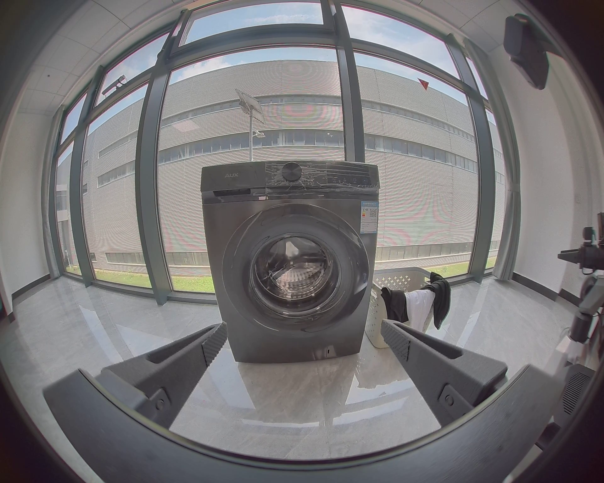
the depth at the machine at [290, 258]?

Roughly 0.587 metres

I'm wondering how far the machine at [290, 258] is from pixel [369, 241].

Roughly 0.290 metres

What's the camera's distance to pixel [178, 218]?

Roughly 1.086 metres

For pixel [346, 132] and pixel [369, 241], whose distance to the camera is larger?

Pixel [346, 132]

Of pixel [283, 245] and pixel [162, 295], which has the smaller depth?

Pixel [283, 245]

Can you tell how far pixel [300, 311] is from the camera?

Roughly 0.615 metres

